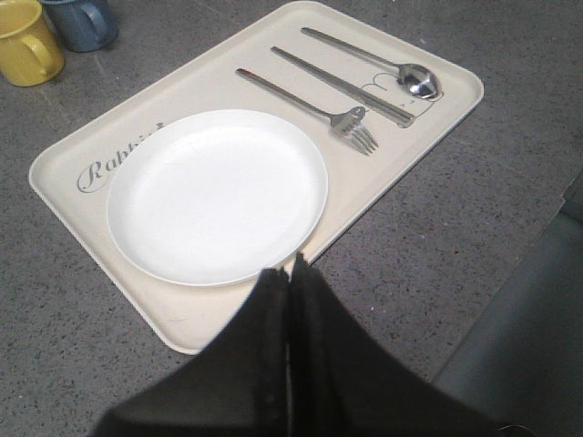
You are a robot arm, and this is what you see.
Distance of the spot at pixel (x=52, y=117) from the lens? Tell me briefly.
Around 47.2 cm.

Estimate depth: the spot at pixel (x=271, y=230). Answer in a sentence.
That's 36.1 cm.

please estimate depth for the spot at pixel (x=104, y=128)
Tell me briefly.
About 44.9 cm from the camera.

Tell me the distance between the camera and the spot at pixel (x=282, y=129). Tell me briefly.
Somewhere near 41.2 cm.

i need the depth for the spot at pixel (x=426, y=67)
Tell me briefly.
Approximately 47.4 cm.

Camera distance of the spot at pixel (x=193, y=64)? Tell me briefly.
About 49.2 cm.

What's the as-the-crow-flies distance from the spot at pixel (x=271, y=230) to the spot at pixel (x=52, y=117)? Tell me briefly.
About 28.1 cm, straight-line.

